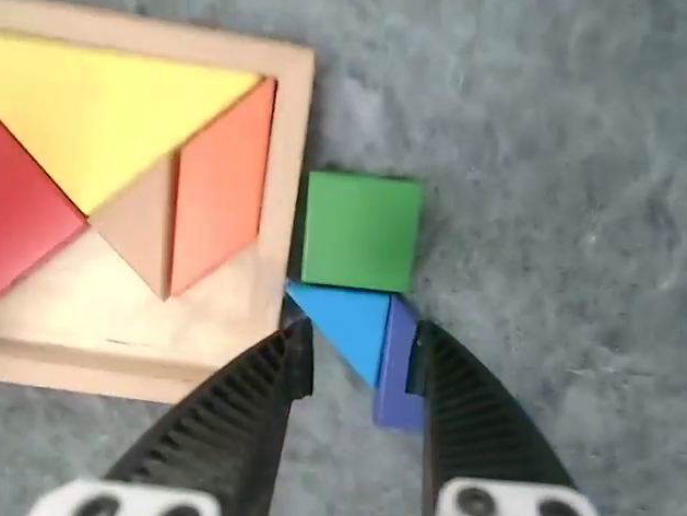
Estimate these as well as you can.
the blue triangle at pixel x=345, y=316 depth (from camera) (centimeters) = 16
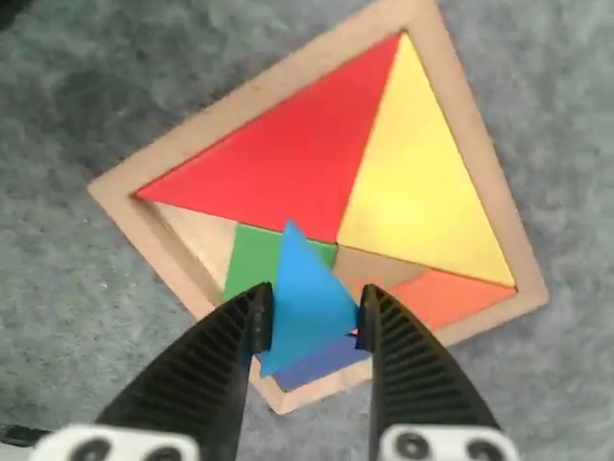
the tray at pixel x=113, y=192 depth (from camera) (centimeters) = 15
